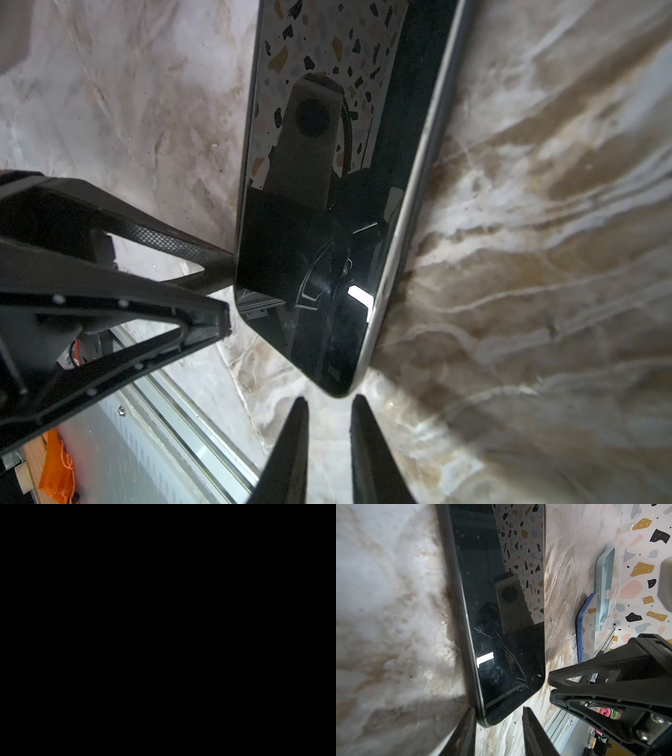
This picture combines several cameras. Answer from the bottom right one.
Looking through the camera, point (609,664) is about 0.124 metres away.
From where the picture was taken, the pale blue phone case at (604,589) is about 0.294 metres away.
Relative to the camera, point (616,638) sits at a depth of 0.579 metres.
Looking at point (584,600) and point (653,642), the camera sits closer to point (653,642).
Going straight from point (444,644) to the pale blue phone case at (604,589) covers 0.329 metres.
